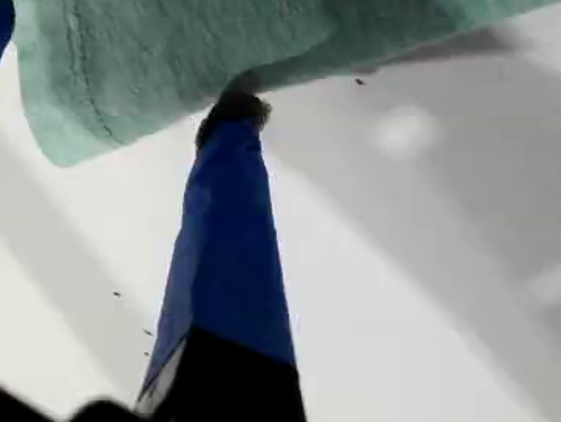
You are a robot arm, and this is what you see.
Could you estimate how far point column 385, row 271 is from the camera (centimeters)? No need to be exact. 18
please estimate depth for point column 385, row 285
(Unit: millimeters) 184
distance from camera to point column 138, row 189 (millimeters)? 194
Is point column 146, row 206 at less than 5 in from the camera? no
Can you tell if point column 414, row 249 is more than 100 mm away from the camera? yes
